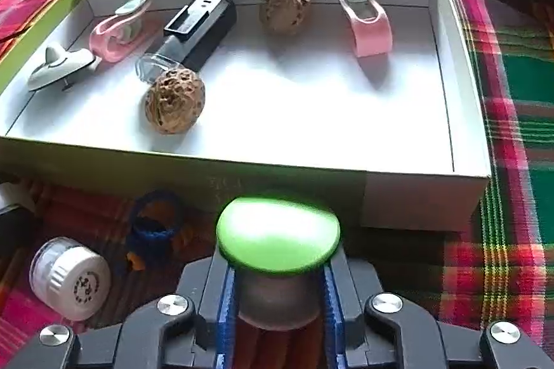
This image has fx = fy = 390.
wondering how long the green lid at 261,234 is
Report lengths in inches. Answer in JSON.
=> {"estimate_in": 1.3}
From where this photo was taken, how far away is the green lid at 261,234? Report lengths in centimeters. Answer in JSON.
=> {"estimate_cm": 10.2}
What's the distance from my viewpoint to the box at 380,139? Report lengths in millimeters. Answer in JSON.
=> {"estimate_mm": 157}
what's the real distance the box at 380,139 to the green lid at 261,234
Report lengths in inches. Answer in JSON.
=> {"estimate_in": 3.0}
